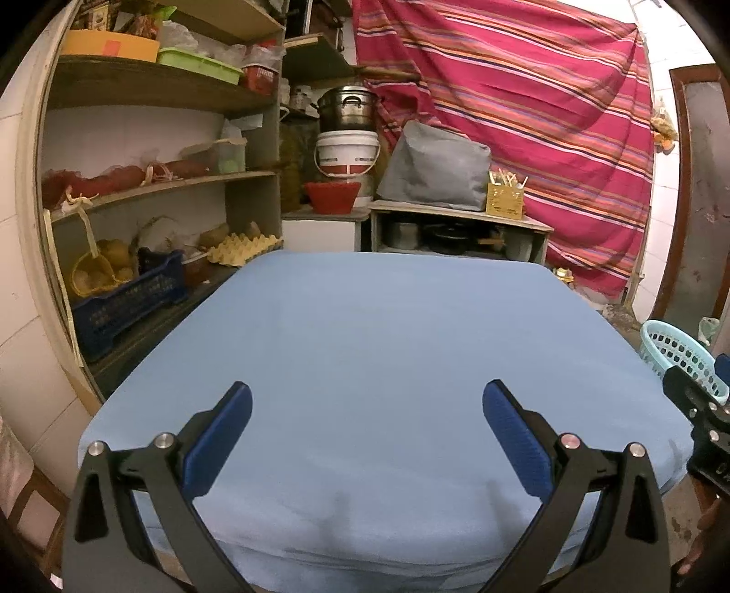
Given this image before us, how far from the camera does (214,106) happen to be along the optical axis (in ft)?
2.384

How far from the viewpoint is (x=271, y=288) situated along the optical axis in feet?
1.582

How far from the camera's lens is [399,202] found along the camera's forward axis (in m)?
1.224

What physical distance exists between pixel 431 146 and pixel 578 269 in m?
1.145

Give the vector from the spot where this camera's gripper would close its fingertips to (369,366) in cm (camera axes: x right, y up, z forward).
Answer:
(0.4, -3.8, 17.0)

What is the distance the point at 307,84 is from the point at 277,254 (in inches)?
47.64

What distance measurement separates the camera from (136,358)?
425 millimetres

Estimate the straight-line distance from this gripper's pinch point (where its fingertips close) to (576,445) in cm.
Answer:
9.7

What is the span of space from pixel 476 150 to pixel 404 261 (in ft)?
2.481

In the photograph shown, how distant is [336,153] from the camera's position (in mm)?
1149

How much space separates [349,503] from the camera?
0.160m

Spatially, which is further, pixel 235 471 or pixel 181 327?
pixel 181 327

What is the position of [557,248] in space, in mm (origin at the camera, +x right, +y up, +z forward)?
(1088, 292, 1311)

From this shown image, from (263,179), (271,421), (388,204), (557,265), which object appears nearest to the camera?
(271,421)

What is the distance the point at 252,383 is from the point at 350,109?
4.038 ft

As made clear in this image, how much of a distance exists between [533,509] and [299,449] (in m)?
0.192

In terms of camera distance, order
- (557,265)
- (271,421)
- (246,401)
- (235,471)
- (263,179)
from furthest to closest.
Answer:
(557,265)
(263,179)
(271,421)
(235,471)
(246,401)

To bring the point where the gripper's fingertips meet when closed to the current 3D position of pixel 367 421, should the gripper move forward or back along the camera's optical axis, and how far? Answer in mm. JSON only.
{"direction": "forward", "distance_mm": 102}

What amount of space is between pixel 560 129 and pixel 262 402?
5.597ft

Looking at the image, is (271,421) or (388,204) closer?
(271,421)

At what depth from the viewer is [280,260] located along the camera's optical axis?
0.622 meters

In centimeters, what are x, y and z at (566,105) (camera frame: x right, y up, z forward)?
(106.9, 103.6, 92.3)

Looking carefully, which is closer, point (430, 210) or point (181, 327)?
point (181, 327)

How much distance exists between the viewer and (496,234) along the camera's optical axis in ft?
3.800

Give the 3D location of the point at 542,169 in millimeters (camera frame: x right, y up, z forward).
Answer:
(933, 690, 1155)

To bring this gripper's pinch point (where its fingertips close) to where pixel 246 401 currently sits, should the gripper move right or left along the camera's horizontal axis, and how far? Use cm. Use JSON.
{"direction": "left", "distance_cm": 4.6}

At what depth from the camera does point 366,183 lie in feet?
4.080
